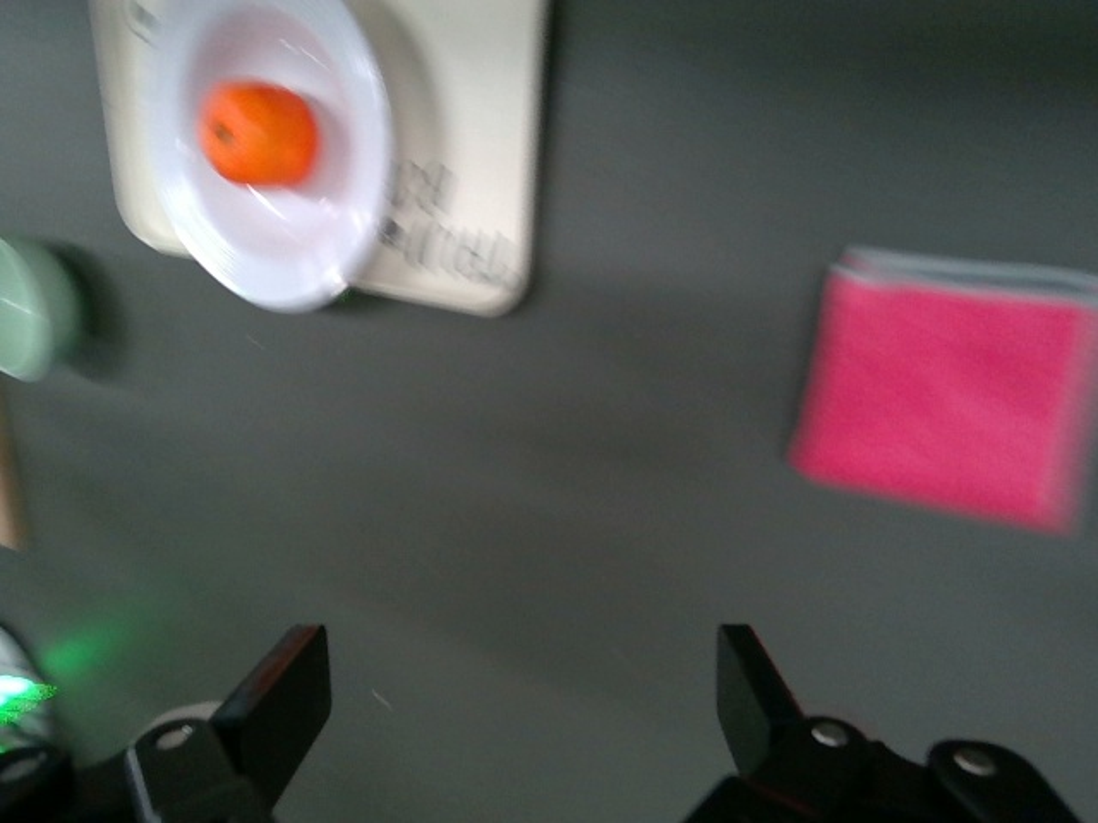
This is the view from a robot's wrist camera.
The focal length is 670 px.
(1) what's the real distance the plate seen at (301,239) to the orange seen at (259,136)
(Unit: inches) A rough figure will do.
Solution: Around 3 in.
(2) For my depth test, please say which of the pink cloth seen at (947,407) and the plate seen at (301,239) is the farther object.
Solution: The plate.
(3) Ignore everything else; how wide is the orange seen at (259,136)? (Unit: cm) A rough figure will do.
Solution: Around 8 cm.
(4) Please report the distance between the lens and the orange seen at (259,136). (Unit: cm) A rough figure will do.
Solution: Around 42 cm.
